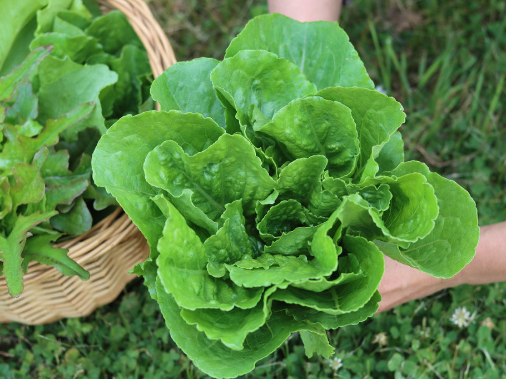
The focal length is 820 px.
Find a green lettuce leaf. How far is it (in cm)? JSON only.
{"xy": [306, 49], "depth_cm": 60.6}
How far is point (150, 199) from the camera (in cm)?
53.3
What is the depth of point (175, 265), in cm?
52.0
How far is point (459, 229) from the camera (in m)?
0.537
